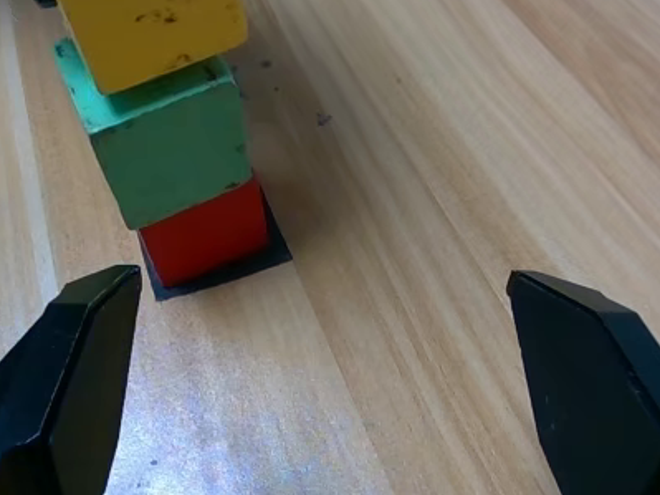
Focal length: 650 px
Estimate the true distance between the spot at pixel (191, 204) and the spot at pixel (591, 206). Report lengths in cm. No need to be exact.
14 centimeters
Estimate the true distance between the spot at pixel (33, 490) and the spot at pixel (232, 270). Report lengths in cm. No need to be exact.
14 centimeters
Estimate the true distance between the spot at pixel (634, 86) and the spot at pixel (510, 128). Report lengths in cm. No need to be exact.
5 centimeters
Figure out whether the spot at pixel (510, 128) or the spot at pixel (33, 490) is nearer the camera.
the spot at pixel (33, 490)
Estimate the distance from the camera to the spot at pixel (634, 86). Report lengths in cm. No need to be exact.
26 centimeters
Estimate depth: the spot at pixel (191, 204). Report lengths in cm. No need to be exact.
18 centimeters
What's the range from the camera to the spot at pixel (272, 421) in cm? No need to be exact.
19 centimeters
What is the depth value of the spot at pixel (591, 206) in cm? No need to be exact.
23 centimeters
